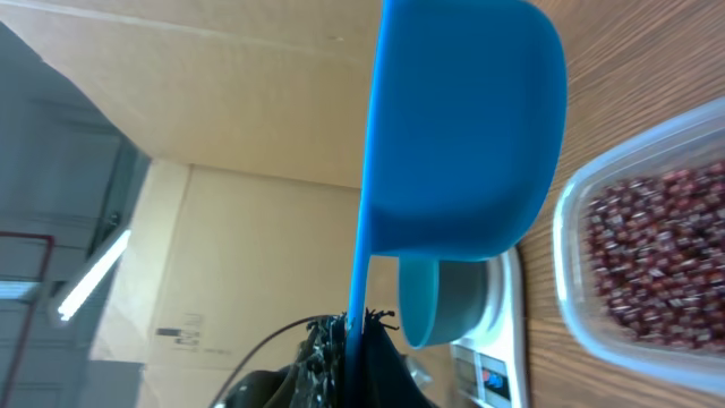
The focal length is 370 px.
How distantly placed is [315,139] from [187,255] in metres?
0.621

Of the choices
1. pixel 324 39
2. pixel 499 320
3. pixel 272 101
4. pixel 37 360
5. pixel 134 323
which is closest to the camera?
pixel 499 320

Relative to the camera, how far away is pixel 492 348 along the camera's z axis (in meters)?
0.408

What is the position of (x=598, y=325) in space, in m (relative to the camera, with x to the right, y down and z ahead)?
(0.143, 0.074, 0.217)

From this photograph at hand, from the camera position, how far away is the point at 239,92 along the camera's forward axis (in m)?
0.785

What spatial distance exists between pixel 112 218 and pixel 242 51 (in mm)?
3189

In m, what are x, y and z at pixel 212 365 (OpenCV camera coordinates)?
(-0.465, 0.517, 1.157)

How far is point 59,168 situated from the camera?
3.172 meters

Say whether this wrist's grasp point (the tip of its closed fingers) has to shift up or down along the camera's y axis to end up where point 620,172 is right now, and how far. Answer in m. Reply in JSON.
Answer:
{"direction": "up", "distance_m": 0.052}

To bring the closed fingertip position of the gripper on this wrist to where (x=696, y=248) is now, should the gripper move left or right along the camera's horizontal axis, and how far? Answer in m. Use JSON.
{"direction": "right", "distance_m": 0.173}

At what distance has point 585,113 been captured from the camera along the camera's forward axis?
335mm

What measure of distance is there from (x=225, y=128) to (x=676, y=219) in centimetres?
95.1

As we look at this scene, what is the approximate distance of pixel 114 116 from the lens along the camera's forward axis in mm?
962

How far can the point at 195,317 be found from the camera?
3.875 ft

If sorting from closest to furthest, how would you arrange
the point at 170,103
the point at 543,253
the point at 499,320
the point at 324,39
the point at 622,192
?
the point at 622,192 < the point at 543,253 < the point at 499,320 < the point at 324,39 < the point at 170,103

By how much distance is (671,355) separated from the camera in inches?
6.82

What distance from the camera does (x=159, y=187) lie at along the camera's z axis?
4.109 feet

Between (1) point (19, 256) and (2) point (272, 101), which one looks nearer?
(2) point (272, 101)

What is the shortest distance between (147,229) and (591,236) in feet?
4.305

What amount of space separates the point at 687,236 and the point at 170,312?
1301 mm

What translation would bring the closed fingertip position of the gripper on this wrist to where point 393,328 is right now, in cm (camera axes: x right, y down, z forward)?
(8.1, 26.1, 76.7)

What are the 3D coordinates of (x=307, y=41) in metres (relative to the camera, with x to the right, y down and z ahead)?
(-0.085, -0.266, 0.605)

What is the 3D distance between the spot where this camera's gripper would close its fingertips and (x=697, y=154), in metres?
0.197

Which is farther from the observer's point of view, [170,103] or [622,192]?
[170,103]

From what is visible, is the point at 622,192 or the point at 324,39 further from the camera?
the point at 324,39

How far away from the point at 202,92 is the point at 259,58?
217 millimetres

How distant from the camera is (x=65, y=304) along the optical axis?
2133 millimetres
